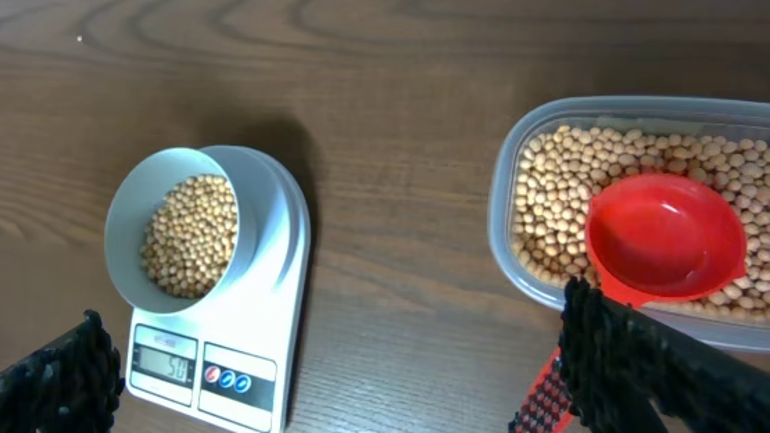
Input: L/R offset to the red scoop seen at (x=663, y=226) from the tips? Roughly is fine. Tell me briefly.
Output: Should be 0.18 m to the right.
Input: alignment move for the display seen at (x=164, y=364)? Roughly is fine. Answer in a sentence.
Output: You'd go 0.13 m to the left and 0.23 m down.
Input: Lining up with the scale seen at (x=210, y=354) — what's the left/right and up/down move for the gripper? Roughly is fine. Answer in a sentence.
Output: The move is 0.09 m to the left and 0.20 m down.
Input: How far is the bowl seen at (x=164, y=170) displaced sideways from the gripper fingers? Roughly is fine. Answer in a sentence.
Output: I'd say 0.12 m to the left.
Input: How far does the TCP still need to travel forward to reach the level of the red scoop seen at (x=663, y=226)? Roughly is fine. Tell me briefly.
Output: 0.13 m forward.
Input: Tool tip moves 0.4 m along its heading. Still short of the bowl seen at (x=164, y=170) afterwards? Yes or no?
Output: No.
